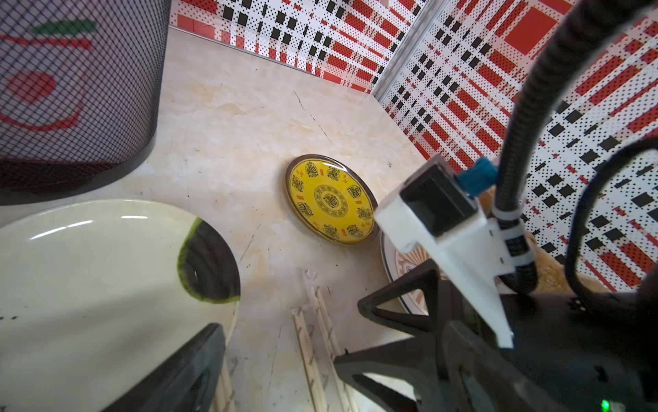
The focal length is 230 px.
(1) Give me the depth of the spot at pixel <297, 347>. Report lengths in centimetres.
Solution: 19.6 centimetres.
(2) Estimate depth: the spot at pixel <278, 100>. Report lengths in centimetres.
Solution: 43.4 centimetres.
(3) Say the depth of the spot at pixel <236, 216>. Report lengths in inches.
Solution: 9.6 inches.
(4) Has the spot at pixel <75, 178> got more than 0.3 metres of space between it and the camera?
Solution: No.
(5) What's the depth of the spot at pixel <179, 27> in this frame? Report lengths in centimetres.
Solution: 45.3 centimetres.
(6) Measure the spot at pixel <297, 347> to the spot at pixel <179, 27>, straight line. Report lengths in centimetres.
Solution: 57.4 centimetres.
